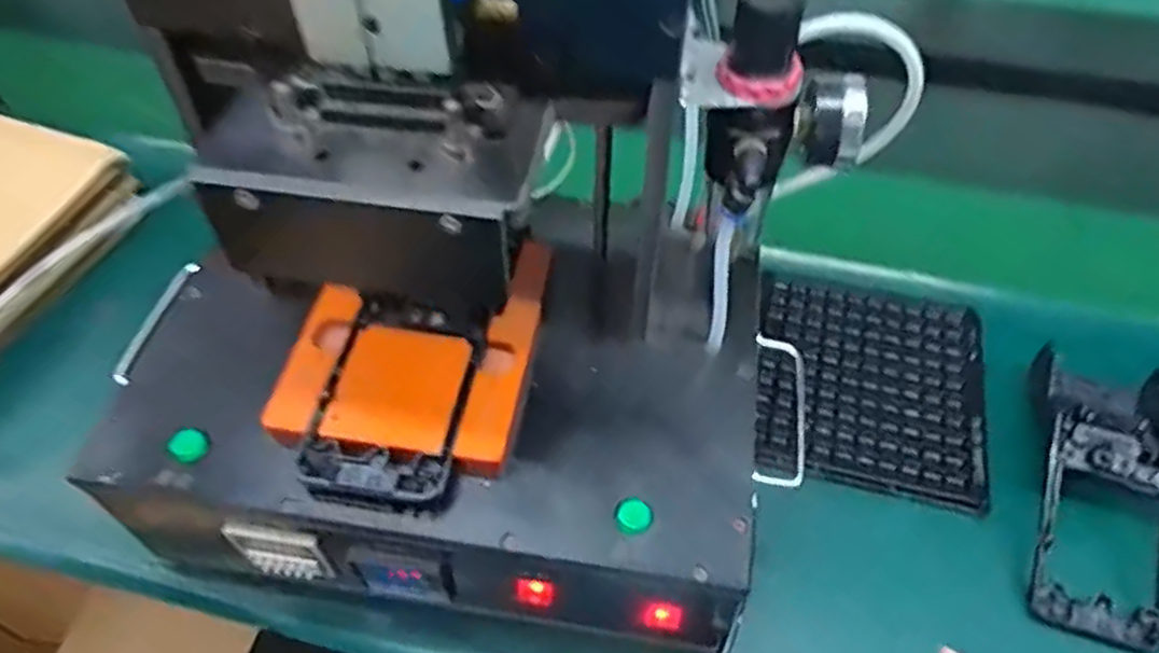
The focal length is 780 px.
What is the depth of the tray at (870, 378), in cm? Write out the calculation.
Edge pixels: (767, 273), (984, 513)
True size: about 22.1 cm
Size in pixels = sqrt((984 - 767)^2 + (513 - 273)^2) = 324 px
Distance = focal length * true size / size in pixels = 780 * 22.1 / 324 = 53.2 cm
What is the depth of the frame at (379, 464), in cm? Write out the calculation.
Edge pixels: (423, 306), (363, 501)
True size: about 10.2 cm
Size in pixels = sqrt((423 - 363)^2 + (501 - 306)^2) = 204 px
Distance = focal length * true size / size in pixels = 780 * 10.2 / 204 = 39.0 cm
